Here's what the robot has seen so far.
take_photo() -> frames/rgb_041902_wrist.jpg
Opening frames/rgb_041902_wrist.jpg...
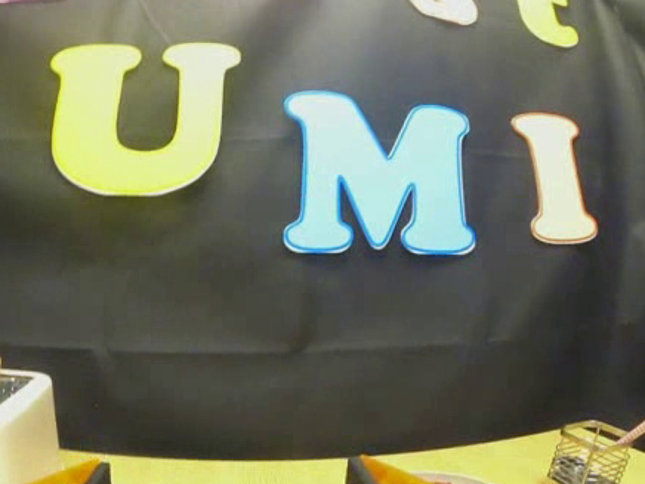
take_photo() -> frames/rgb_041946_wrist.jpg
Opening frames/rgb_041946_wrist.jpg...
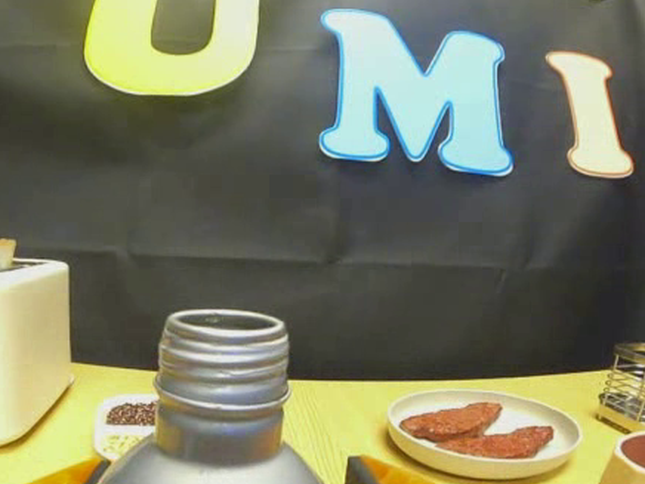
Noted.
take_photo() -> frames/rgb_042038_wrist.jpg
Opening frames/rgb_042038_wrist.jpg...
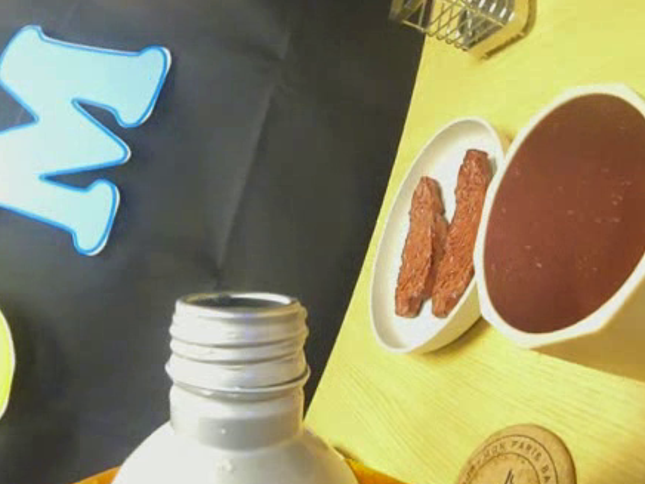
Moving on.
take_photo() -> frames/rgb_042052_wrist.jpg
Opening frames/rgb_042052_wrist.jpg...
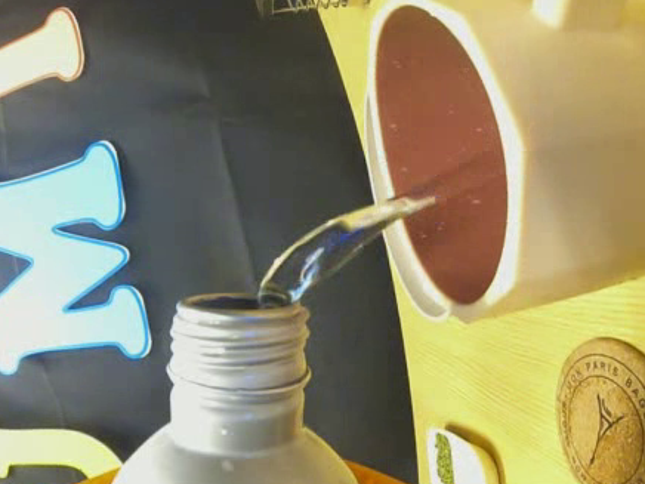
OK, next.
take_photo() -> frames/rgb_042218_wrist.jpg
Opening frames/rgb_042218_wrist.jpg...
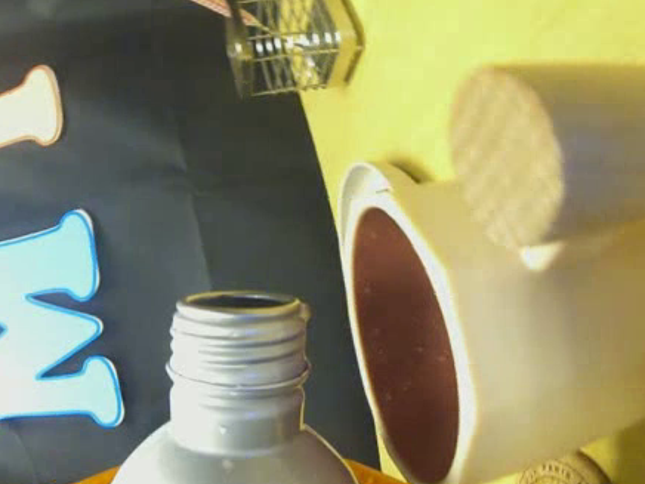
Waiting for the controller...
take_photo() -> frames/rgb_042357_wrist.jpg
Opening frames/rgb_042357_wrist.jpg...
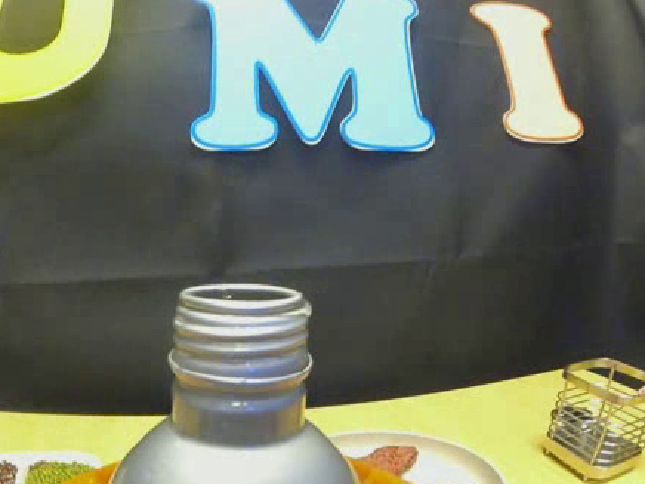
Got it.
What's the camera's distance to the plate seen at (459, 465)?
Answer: Around 36.5 cm.
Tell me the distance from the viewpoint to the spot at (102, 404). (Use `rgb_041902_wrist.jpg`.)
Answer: Around 62.7 cm.
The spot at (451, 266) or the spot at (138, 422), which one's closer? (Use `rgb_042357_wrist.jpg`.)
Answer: The spot at (138, 422).
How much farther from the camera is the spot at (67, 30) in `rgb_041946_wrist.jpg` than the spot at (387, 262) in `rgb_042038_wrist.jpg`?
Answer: 13.5 cm.
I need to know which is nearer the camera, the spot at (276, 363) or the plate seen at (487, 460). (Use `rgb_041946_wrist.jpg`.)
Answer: The spot at (276, 363).
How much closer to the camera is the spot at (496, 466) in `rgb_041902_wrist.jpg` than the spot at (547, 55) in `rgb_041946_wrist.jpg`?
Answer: 25.3 cm.
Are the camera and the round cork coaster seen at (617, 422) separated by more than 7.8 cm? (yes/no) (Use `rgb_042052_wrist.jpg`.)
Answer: Yes.
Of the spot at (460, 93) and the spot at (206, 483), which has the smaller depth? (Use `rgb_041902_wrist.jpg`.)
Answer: The spot at (206, 483).
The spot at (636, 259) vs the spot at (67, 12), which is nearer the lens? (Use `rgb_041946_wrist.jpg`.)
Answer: The spot at (67, 12).
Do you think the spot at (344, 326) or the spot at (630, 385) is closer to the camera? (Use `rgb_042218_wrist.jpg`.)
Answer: The spot at (630, 385).
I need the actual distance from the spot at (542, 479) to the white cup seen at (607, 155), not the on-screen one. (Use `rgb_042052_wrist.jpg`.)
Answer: Around 27.8 cm.
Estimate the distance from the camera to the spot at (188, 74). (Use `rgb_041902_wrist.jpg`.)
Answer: Around 74.4 cm.
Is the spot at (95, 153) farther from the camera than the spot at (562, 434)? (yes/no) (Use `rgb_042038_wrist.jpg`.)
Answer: Yes.
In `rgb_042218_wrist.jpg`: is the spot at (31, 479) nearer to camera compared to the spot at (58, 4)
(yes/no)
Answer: Yes.
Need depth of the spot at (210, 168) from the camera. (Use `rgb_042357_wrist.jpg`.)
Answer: Around 58.3 cm.
